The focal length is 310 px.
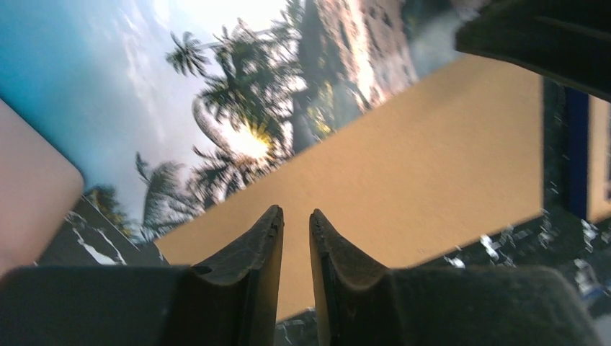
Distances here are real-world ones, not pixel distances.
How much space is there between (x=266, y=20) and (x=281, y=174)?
3.84 inches

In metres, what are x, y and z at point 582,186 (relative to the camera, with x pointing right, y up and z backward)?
(0.240, -0.009, -0.261)

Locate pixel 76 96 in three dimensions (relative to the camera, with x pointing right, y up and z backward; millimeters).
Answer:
(-129, 46, -178)

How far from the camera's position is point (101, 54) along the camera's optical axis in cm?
17.1

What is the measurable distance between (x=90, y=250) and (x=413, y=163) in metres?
0.246

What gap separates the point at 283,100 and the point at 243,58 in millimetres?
34

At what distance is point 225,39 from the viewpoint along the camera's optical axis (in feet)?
0.585

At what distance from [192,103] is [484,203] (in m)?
0.243

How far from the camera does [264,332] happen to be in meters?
0.080

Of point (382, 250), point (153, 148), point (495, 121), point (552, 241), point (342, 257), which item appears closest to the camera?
point (342, 257)

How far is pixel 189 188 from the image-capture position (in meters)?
0.213

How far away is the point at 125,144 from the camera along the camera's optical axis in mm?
194

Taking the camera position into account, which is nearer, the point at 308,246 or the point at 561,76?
the point at 561,76

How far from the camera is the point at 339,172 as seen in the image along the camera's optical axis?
0.227 metres

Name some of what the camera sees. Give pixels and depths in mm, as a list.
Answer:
- board [418,166]: 236 mm

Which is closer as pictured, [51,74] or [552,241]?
[51,74]

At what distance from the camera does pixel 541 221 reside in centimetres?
28.8

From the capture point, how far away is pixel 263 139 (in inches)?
8.15
